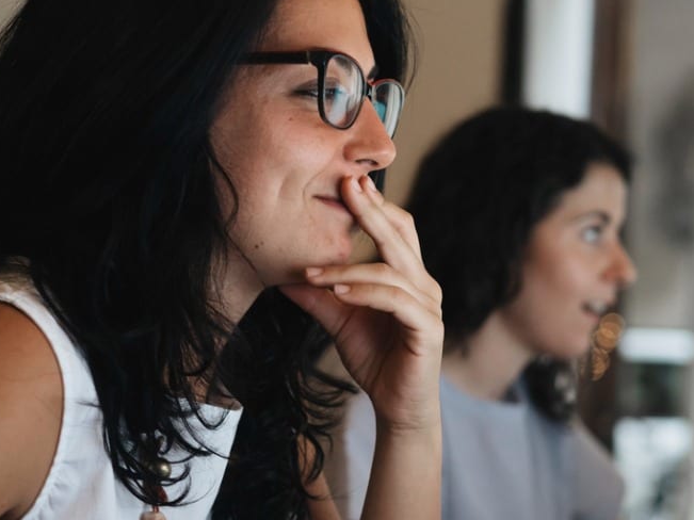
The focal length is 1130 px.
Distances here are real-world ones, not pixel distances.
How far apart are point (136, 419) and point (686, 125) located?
12.1 ft

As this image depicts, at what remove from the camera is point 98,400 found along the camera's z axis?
103cm

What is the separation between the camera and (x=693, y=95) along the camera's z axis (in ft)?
14.4

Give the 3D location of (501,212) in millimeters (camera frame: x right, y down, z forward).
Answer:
(287, -88, 2116)

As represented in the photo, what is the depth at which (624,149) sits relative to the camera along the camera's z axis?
223 cm

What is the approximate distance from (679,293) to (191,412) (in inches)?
138

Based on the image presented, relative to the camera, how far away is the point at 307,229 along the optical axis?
1151 mm

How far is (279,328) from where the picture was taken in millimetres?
1402

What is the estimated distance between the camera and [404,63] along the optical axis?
4.65 ft

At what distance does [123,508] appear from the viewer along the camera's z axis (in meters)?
1.11

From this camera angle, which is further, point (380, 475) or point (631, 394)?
point (631, 394)

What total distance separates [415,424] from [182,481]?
0.28 m

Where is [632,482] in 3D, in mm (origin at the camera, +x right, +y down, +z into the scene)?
(1069, 833, 4257)

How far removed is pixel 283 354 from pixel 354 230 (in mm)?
253

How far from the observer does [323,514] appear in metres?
1.44

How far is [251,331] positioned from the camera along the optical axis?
1.38 m

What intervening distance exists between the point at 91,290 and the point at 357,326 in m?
0.38

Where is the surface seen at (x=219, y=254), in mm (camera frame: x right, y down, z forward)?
(-133, -6, 1169)

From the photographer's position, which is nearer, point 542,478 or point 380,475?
point 380,475

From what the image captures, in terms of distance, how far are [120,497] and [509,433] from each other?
111cm

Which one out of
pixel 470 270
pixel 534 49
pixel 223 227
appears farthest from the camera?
pixel 534 49

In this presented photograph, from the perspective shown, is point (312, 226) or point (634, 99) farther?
point (634, 99)

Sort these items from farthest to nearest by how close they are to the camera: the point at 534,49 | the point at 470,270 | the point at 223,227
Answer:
the point at 534,49, the point at 470,270, the point at 223,227
